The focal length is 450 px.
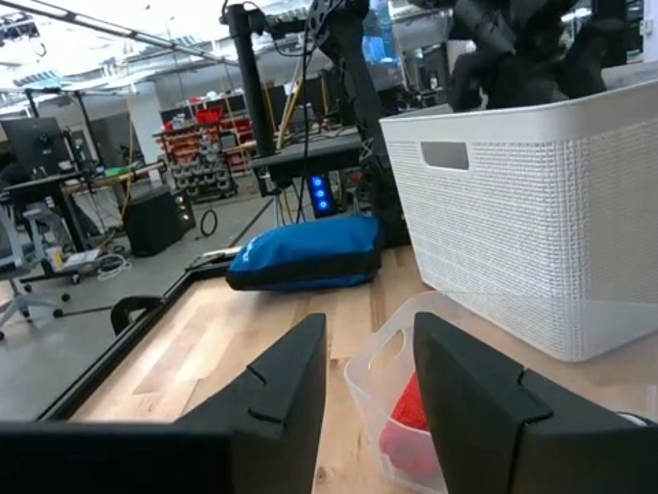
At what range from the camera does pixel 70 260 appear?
13.227 feet

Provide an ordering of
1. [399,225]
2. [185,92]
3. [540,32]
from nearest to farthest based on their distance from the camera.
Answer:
[540,32]
[399,225]
[185,92]

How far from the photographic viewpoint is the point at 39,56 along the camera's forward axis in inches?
203.89

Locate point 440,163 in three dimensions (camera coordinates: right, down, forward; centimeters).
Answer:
(10.4, -7.7, 41.3)

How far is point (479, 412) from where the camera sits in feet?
0.232

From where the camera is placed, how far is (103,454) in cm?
3.5

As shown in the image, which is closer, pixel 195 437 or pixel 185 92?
pixel 195 437

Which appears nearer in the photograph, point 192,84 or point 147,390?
point 147,390

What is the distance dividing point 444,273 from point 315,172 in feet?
2.487

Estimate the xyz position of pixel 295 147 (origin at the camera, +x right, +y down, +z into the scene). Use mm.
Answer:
(-96, -285, 1279)

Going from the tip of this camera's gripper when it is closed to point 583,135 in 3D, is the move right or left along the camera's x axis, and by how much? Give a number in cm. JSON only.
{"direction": "right", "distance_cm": 15.7}

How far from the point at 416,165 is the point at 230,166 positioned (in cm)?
555.3

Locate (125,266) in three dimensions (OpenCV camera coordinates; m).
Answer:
(-2.030, 0.198, 4.422)

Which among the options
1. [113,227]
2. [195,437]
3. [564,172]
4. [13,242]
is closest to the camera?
[195,437]

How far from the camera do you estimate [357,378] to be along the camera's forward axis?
0.305m

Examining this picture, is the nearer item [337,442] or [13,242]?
[337,442]

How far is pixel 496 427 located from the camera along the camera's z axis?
0.212 feet

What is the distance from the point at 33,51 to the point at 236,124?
2434mm

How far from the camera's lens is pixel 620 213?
313 mm

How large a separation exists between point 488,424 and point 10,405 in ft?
9.988

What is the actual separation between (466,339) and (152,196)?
16.708ft

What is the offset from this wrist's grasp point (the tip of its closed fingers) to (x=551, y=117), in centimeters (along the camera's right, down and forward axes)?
(14.1, -10.8, 19.1)

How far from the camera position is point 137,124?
5.597m

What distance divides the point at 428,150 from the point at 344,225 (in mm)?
257

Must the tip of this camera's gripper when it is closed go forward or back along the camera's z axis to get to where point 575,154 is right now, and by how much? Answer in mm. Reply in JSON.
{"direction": "forward", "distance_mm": 193}

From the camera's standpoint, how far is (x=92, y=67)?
17.678 feet

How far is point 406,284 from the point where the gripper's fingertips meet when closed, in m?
0.509
